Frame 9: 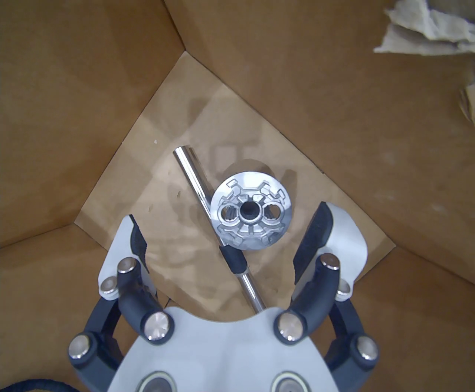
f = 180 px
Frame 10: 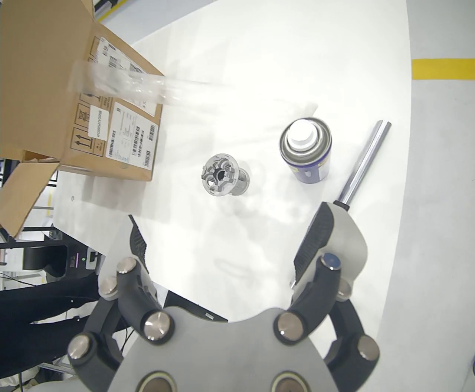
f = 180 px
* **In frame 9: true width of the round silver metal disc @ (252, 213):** 55 millimetres
